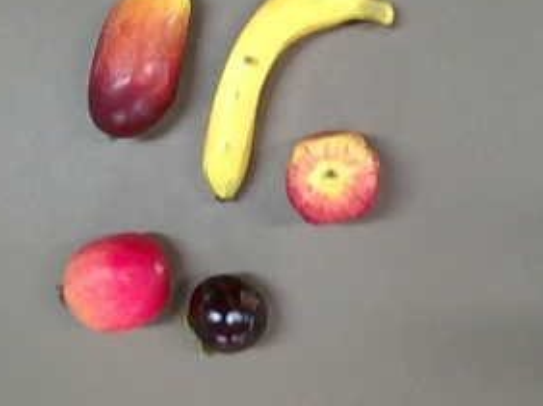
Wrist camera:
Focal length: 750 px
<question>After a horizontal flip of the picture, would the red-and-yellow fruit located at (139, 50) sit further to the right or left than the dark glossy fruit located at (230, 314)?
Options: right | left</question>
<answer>right</answer>
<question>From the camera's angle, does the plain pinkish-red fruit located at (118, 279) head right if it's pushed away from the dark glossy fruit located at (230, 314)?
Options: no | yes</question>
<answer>no</answer>
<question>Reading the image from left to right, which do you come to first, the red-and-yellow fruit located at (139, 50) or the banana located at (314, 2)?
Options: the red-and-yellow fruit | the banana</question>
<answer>the red-and-yellow fruit</answer>
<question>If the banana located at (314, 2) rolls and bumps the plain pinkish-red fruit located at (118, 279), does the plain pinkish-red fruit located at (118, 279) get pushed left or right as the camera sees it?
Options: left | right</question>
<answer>left</answer>
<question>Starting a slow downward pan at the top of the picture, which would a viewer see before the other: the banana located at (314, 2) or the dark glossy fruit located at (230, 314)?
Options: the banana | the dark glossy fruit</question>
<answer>the banana</answer>
